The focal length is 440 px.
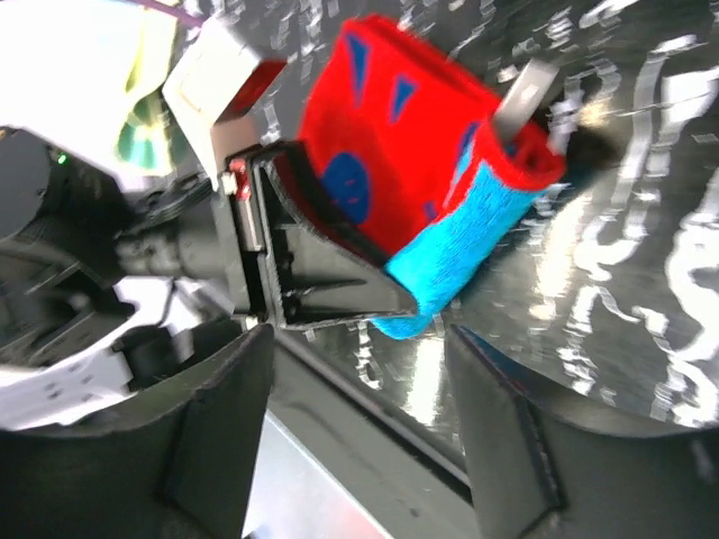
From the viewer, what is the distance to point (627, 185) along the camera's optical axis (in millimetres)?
195

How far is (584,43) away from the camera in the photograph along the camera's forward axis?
19.2cm

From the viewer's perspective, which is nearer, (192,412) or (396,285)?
(192,412)

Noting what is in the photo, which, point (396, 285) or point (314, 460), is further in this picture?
point (314, 460)

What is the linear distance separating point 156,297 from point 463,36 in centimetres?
74.7

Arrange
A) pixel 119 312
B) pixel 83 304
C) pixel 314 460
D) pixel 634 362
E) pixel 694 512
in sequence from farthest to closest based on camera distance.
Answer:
pixel 314 460 > pixel 119 312 > pixel 83 304 > pixel 634 362 > pixel 694 512

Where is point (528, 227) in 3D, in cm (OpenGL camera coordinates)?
(8.9, 2.5, -23.7)

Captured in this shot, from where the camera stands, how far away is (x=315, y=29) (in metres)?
0.315

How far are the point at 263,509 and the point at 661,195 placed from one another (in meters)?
0.728

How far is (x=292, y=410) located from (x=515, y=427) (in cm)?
47.2

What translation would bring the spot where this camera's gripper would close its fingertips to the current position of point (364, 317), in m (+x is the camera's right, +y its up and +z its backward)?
(0.002, -0.006, -0.115)

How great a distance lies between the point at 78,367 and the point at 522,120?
471 millimetres

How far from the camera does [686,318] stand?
0.193m

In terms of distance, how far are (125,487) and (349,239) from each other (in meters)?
0.218

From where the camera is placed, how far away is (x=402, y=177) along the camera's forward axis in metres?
0.275

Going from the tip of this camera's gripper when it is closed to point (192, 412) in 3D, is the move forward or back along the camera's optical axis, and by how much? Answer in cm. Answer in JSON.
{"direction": "back", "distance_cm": 7.2}

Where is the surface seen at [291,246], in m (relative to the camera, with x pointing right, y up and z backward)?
(-0.041, 0.016, -0.250)

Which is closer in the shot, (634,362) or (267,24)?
(634,362)

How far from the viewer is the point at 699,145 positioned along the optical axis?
17.2cm

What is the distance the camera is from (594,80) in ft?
0.633

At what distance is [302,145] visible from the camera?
0.863 feet

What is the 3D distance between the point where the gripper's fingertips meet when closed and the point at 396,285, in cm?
10.8

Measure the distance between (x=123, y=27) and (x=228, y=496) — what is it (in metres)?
0.599

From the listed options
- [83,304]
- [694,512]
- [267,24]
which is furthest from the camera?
[267,24]

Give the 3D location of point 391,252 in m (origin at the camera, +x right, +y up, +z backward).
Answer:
(0.019, 0.015, -0.303)

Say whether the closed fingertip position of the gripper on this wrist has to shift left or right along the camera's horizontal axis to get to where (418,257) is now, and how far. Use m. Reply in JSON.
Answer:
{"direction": "right", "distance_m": 0.032}

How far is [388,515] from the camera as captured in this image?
0.425 metres
